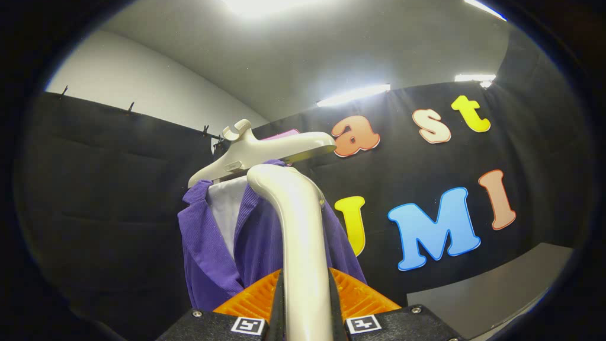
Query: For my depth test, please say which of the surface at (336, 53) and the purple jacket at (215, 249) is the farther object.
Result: surface at (336, 53)
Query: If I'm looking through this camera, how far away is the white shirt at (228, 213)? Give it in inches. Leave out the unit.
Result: 13
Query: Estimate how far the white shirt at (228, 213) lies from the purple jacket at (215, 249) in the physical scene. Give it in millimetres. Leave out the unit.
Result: 82
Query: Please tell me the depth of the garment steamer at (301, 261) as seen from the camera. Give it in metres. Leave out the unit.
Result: 0.11
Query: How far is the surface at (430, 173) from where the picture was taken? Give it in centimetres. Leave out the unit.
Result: 69
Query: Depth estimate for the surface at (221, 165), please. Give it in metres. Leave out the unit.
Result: 0.40
